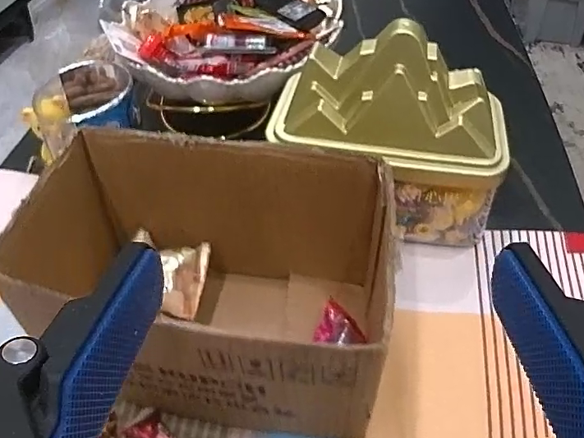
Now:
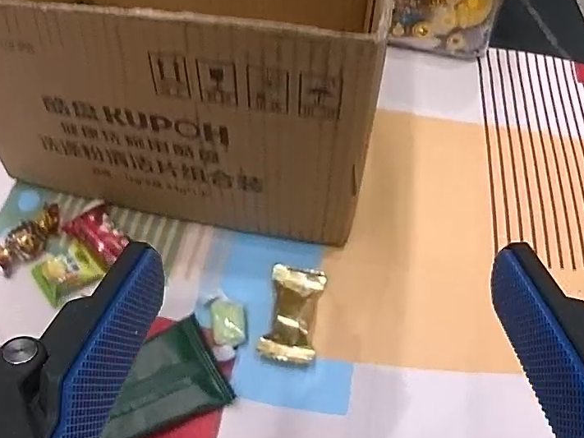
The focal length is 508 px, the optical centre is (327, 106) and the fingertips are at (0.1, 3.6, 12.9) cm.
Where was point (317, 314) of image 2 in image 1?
out of view
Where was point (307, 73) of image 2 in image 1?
[328, 366]
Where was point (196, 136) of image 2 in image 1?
[238, 388]
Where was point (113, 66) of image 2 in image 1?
[168, 351]
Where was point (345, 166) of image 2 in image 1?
[360, 405]
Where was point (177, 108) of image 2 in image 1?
[222, 375]
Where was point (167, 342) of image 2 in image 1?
out of view
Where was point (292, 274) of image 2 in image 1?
out of view
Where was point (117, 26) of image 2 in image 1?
[171, 332]
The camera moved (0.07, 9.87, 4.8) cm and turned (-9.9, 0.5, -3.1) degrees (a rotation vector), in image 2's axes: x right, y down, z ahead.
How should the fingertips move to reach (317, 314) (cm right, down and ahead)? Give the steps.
Match in image 1: out of view, so can't triangulate
Estimated depth ~ 25.9 cm
Right of the camera ~ -0.6 cm
Down from the camera ~ 11.3 cm
From the fingertips = (right, down, depth) - fingertips = (-0.6, 11.3, 25.9) - (0.1, 3.6, 12.9) = (-0.7, 7.7, 13.0) cm
If I closed now, would that point be between the fingertips? no
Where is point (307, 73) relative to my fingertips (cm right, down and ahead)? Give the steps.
Match in image 1: (328, 366)
Lens distortion: too large to triangulate
Estimated depth ~ 19.4 cm
Right of the camera = (x - centre x) * depth / focal length = (307 - 327) * 19.4 / 508 = -0.8 cm
Down from the camera = (y - centre y) * depth / focal length = (73 - 106) * 19.4 / 508 = -1.3 cm
From the fingertips = (right, down, depth) - fingertips = (-0.8, -1.3, 19.4) - (0.1, 3.6, 12.9) = (-0.9, -4.9, 6.5) cm
If I closed now, would that point be between the fingertips? no
